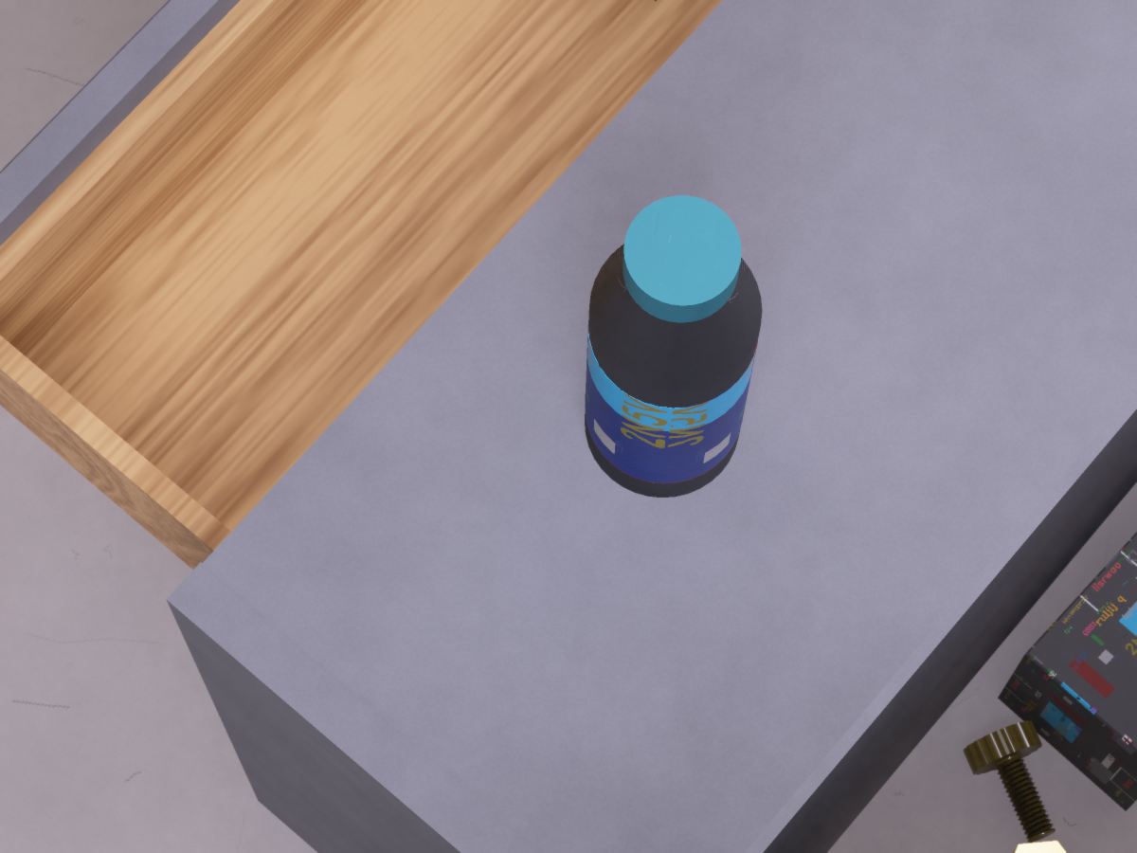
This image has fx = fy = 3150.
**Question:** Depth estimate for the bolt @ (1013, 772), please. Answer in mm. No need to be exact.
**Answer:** 1207 millimeters

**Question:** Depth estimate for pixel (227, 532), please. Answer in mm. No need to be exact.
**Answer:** 963 millimeters

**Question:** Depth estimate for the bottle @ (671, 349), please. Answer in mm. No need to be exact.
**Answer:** 824 millimeters

